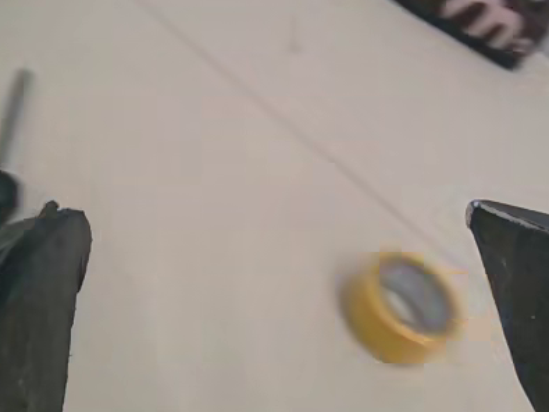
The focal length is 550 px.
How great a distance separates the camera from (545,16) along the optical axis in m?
0.481

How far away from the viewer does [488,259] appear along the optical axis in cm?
9.8

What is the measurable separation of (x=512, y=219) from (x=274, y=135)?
208 mm

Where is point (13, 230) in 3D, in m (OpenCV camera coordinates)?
(-0.038, 0.003, 0.077)

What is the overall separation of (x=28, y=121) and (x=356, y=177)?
6.50 inches

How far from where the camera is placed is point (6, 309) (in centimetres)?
6.4

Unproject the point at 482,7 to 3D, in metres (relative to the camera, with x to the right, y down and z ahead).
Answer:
(0.184, -0.175, 0.481)

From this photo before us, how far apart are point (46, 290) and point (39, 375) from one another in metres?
0.011

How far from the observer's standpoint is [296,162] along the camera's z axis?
0.283m

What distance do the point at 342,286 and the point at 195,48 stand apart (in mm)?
165

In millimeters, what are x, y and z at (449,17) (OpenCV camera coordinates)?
(157, -171, 491)

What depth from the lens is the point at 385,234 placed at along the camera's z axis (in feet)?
0.900

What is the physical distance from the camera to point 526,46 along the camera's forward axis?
1.612ft

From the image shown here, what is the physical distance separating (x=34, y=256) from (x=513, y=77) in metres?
0.526

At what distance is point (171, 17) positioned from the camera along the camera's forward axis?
32.7 centimetres

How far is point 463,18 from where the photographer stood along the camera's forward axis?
488 mm

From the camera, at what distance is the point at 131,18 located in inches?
12.18

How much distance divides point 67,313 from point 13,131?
0.152 metres
